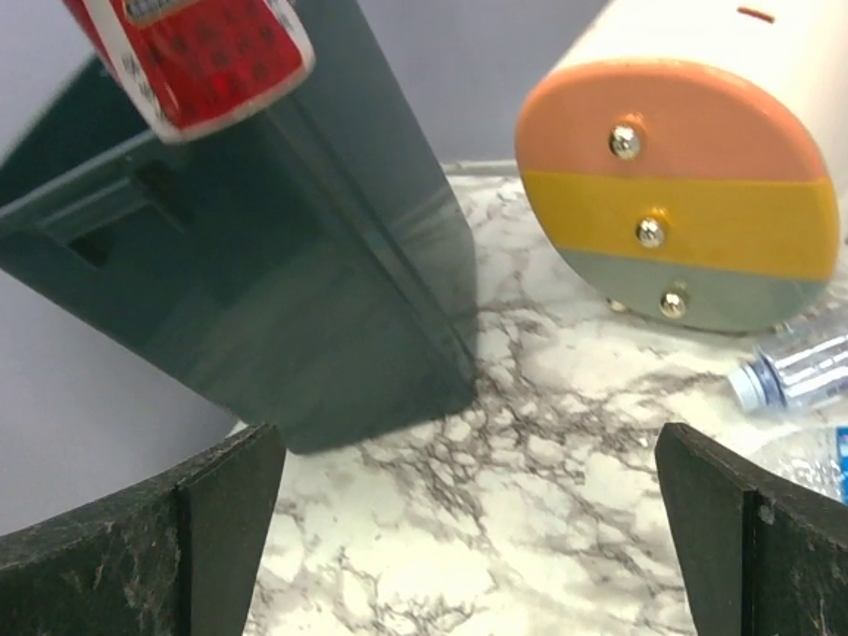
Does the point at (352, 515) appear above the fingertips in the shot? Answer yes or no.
no

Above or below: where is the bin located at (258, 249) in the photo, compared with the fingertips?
above

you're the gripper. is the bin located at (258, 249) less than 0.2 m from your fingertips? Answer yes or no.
no

